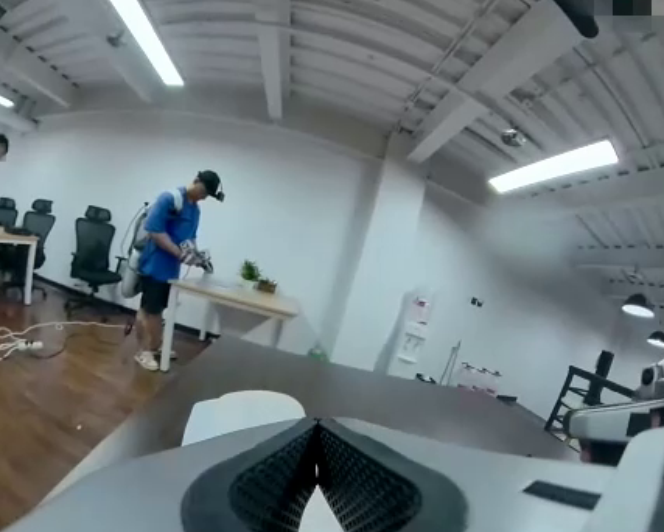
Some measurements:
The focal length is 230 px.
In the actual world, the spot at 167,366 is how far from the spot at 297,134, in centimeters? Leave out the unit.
271.6
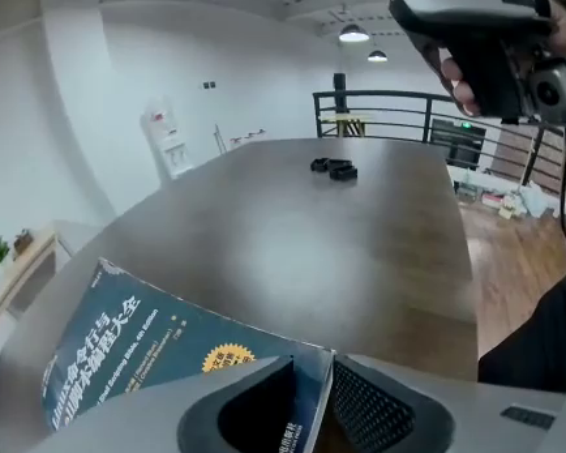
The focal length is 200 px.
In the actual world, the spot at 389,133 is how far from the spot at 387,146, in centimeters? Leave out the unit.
468.7
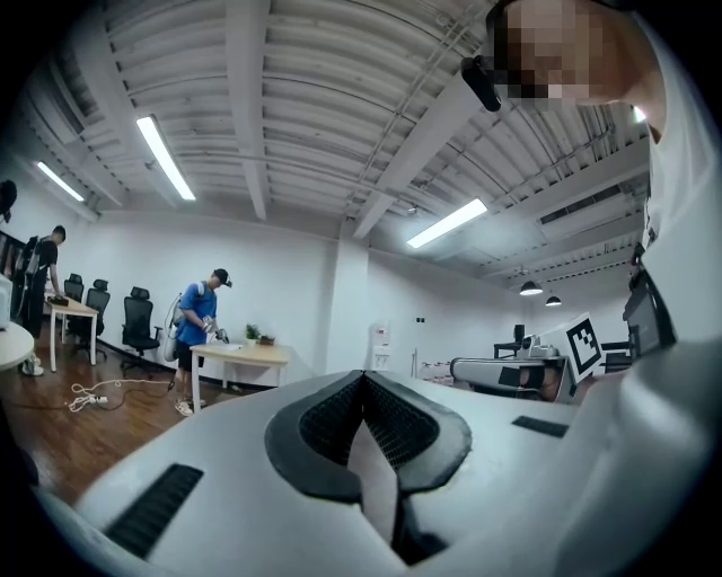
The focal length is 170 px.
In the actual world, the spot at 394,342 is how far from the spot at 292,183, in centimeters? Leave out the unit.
308.8
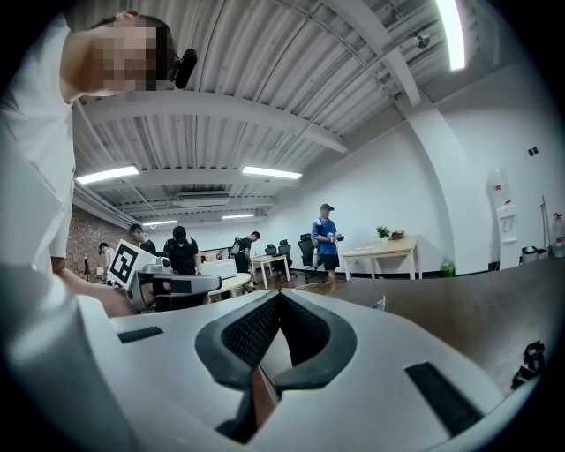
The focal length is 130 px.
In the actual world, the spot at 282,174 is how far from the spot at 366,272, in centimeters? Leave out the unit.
264.0
